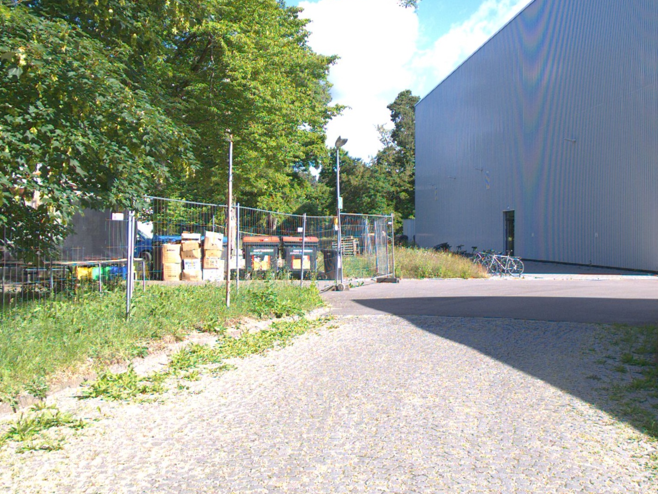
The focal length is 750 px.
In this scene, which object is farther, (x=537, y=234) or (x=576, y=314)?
(x=537, y=234)

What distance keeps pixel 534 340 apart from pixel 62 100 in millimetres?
7058

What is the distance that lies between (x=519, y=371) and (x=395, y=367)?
1403mm

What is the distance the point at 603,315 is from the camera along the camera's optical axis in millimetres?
14438

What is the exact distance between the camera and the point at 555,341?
10.8 meters

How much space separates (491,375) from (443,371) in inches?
20.7

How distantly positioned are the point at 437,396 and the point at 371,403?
0.64 metres

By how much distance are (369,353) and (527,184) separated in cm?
3616

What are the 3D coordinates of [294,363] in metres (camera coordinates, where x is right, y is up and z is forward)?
(-0.41, -1.33, 8.97)

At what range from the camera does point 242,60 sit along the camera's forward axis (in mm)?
19742

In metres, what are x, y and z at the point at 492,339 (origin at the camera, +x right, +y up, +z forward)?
(2.40, -1.29, 10.90)

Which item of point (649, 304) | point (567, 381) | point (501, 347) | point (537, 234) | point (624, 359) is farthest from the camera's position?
point (537, 234)

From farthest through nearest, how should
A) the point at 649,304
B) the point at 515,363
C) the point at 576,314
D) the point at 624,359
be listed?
the point at 649,304 → the point at 576,314 → the point at 624,359 → the point at 515,363

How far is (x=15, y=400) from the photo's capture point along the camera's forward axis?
264 inches

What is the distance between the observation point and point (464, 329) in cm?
1212

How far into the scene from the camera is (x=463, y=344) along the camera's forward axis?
10.4 metres

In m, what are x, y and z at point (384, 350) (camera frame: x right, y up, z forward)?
(0.74, -1.31, 9.90)

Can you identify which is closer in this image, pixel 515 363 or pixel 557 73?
pixel 515 363

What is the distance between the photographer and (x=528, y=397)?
7060 millimetres

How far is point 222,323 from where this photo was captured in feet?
38.1

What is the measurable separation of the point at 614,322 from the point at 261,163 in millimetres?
19197

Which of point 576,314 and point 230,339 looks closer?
point 230,339

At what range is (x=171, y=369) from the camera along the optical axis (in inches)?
347
